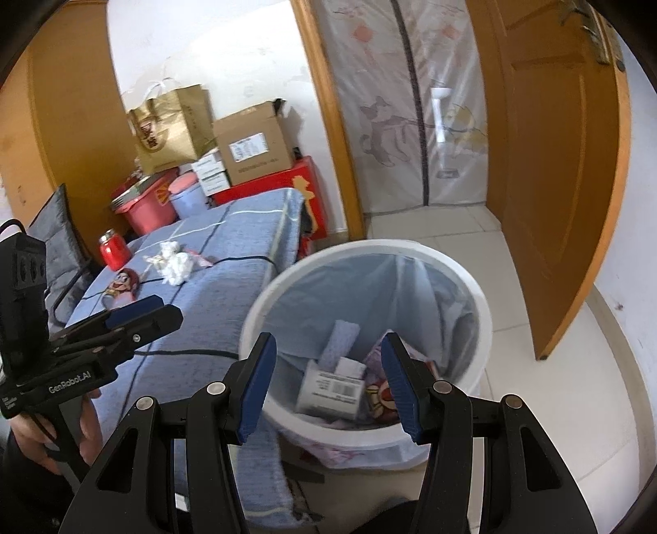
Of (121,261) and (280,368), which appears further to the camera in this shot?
(121,261)

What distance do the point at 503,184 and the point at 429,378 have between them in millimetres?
1294

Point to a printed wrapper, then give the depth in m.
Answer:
(381,396), 0.248 m

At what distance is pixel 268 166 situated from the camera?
84.1 cm

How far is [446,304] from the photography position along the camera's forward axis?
265mm

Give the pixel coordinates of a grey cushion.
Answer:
[57,234]

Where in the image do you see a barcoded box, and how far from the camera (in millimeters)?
(332, 390), 242 millimeters

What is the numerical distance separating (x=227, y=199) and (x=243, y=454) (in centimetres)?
92.6

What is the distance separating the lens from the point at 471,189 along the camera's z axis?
1235mm

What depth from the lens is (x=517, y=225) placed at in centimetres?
82.8

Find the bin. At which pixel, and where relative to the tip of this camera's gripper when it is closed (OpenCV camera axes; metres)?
[459,267], offset (0.141, -0.046, 0.115)

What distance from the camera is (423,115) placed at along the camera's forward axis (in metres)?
1.010

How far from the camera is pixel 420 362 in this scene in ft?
0.301

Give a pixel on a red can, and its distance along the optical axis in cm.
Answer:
(111, 248), 48.9 cm

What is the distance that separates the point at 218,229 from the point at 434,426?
511mm

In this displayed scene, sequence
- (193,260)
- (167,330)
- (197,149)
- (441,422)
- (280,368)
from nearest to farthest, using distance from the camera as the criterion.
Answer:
(441,422)
(167,330)
(280,368)
(193,260)
(197,149)

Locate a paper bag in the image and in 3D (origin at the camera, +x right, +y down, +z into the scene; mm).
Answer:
(172,127), at (-557, -539, 671)

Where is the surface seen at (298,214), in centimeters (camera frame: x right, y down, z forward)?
(-5.5, -12.2, 48.9)

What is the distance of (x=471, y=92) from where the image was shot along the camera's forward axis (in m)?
0.871

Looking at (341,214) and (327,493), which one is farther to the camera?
(341,214)

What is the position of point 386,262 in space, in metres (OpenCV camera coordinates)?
(0.076, -0.018, 0.313)

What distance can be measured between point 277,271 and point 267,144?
63.9cm

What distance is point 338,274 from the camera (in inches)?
12.93
